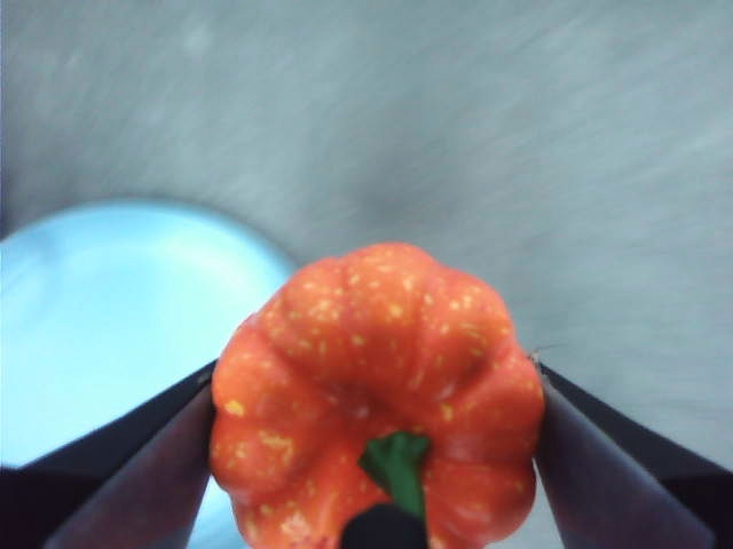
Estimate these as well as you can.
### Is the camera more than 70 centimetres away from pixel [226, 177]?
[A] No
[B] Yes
[A]

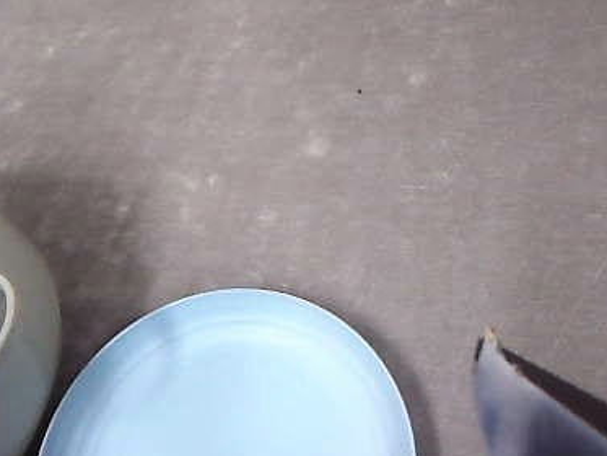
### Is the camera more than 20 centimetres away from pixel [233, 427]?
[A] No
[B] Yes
[B]

